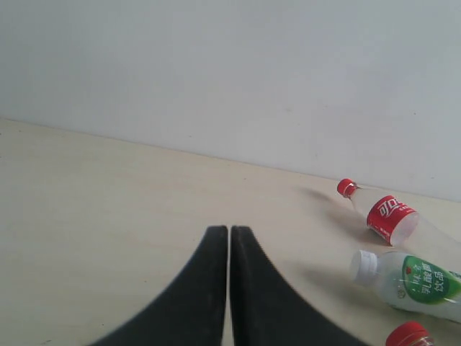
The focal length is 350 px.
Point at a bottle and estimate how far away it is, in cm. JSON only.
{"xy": [407, 281], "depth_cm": 37.8}
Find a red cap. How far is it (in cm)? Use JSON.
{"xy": [346, 187], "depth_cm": 61.5}
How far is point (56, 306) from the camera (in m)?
0.335
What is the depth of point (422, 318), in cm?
41.7
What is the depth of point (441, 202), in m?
0.737
